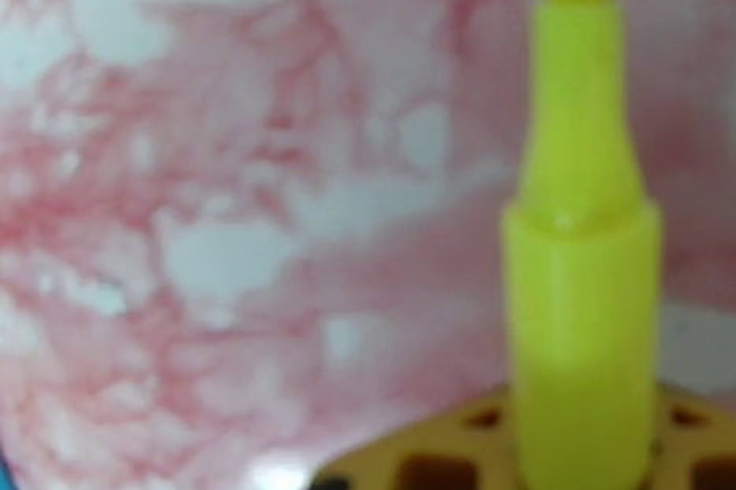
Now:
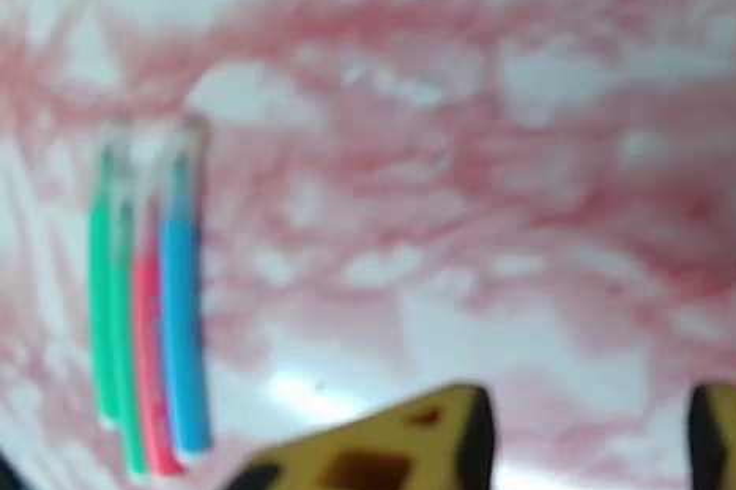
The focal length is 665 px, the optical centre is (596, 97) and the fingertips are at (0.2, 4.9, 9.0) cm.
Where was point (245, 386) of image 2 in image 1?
out of view
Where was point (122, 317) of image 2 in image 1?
out of view
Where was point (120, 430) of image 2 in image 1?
out of view
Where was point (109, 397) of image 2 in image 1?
out of view
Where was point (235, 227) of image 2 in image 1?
[26, 457]
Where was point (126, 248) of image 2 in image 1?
out of view
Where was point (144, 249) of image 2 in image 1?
out of view
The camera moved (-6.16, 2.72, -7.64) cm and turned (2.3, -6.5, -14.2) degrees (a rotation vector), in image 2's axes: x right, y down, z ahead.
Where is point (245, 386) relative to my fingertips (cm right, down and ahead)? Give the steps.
Same point in image 1: out of view, so can't triangulate
Depth ≈ 20.2 cm
Right of the camera ≈ -13.1 cm
Down from the camera ≈ 10.8 cm
Offset = (right, down, depth) - fingertips = (-13.1, 10.8, 20.2) - (0.2, 4.9, 9.0) = (-13.3, 5.9, 11.2) cm
Between the fingers? no
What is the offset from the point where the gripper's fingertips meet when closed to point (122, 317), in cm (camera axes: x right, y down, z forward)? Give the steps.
Same point in image 1: out of view, so can't triangulate
Depth ≈ 19.9 cm
Right of the camera ≈ -19.0 cm
Down from the camera ≈ 8.8 cm
Offset = (right, down, depth) - fingertips = (-19.0, 8.8, 19.9) - (0.2, 4.9, 9.0) = (-19.2, 3.9, 10.9) cm
Between the fingers? no
